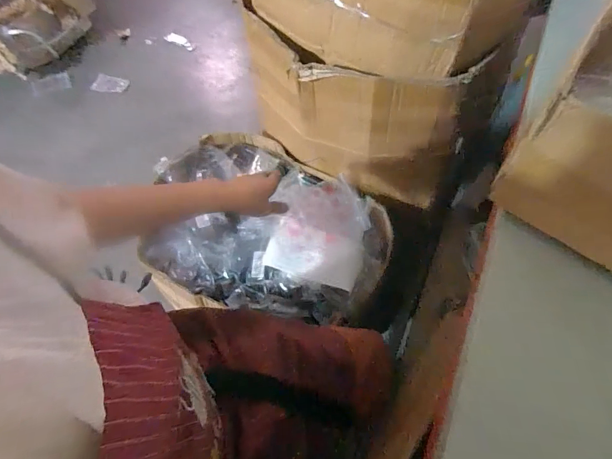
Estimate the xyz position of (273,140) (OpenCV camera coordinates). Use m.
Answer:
(-0.087, -0.242, 0.978)

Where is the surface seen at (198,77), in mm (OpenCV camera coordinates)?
(-499, -709, 1684)

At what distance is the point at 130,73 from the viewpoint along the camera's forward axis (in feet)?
5.54

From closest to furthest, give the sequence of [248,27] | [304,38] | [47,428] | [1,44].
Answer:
[47,428], [304,38], [248,27], [1,44]

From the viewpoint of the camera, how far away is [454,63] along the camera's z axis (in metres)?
0.57

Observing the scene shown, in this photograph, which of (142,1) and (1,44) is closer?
(1,44)

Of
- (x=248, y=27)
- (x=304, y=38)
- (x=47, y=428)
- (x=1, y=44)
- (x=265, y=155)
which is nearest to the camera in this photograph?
(x=47, y=428)

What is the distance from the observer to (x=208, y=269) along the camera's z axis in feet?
2.64

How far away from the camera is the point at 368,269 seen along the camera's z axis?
78.8 cm

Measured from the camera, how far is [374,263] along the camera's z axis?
792 mm

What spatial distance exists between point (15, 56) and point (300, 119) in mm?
1523

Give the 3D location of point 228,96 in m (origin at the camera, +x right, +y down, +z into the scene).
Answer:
(-0.342, -0.589, 1.600)

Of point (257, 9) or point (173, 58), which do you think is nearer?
point (257, 9)

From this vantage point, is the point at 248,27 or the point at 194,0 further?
the point at 194,0

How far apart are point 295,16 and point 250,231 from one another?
17.77 inches

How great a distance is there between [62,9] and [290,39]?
1494mm

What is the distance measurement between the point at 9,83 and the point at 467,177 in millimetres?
1852

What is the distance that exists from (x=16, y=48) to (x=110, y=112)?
0.47 meters

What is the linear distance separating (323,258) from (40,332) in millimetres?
642

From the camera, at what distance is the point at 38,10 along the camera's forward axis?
60.18 inches

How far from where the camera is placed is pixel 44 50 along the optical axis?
5.318 feet

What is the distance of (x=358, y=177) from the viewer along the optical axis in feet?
2.80

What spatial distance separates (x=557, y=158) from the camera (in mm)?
282
